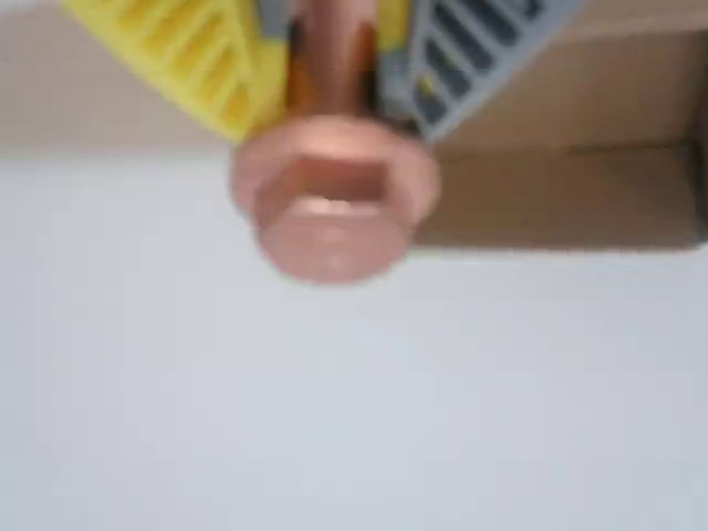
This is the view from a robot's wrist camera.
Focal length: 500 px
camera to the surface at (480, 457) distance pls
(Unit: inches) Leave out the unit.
16.8

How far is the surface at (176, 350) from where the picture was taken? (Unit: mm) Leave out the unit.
441

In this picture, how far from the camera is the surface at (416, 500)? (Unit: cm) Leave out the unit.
43.4

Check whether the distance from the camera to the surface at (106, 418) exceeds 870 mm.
no

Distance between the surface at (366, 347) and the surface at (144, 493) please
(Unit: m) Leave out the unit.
0.245

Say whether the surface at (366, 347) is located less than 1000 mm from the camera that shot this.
yes

